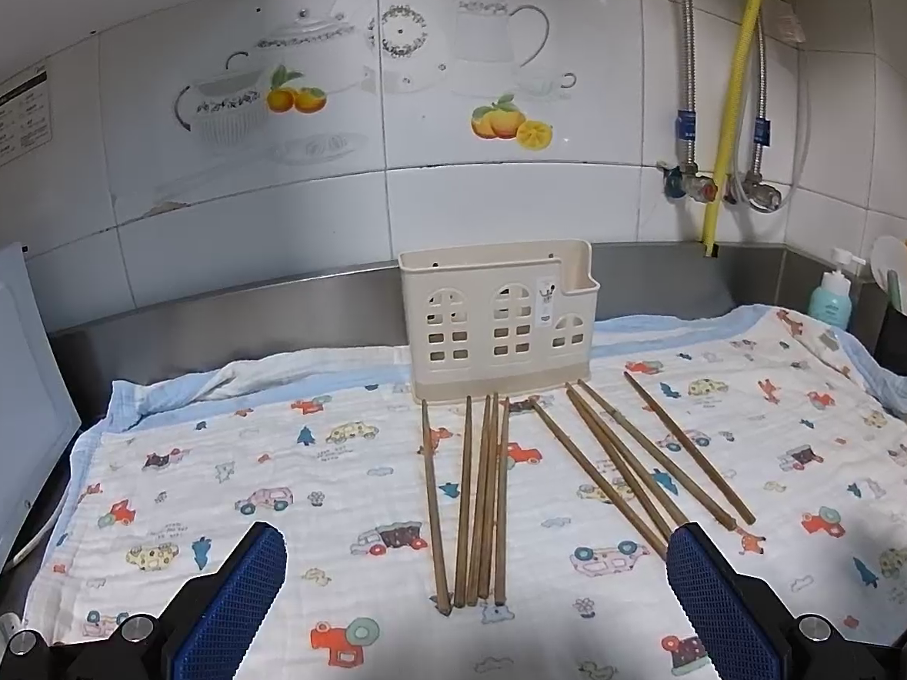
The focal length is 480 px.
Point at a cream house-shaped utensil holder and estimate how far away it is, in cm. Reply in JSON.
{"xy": [498, 318], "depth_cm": 44.0}
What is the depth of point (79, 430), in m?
0.43
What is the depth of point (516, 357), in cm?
46.8
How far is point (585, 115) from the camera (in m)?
0.50
